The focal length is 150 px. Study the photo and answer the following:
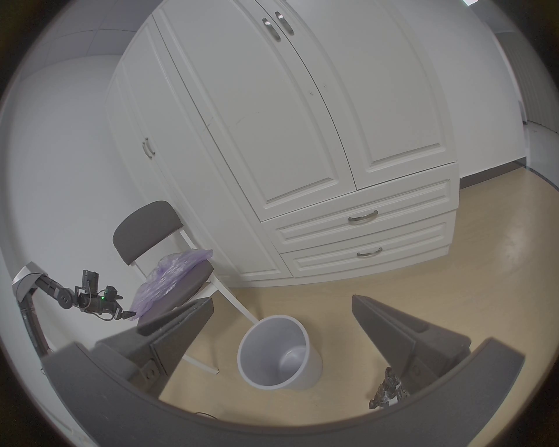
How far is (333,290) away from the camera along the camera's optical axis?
0.69m

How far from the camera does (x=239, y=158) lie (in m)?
0.52

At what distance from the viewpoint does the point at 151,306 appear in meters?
0.40

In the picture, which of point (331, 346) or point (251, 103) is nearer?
point (251, 103)

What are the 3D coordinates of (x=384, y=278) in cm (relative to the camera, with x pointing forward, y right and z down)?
(59.4, 49.4, 25.2)

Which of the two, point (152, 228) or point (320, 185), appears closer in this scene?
point (320, 185)

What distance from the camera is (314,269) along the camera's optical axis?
0.71 m

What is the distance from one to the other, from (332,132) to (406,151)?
9.58 inches

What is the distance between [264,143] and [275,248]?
0.46m

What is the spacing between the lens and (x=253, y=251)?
0.76 m

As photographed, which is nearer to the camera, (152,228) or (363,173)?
(363,173)

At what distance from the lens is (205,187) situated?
0.63 metres

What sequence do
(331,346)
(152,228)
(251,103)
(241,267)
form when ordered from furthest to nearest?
(241,267), (152,228), (331,346), (251,103)

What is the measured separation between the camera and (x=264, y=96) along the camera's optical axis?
1.251 feet

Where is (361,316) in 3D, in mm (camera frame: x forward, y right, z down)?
(77, 51, 57)

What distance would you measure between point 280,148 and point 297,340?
2.271 feet

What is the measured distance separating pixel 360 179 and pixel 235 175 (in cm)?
45.0

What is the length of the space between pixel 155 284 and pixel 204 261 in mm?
223

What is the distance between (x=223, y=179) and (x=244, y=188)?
98 millimetres

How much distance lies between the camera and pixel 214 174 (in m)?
0.58

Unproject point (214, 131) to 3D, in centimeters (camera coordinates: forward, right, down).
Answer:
(48.0, -24.3, -34.7)

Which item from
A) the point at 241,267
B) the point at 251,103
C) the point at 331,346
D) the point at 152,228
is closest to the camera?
the point at 251,103

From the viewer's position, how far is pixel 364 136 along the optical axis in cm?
37.4
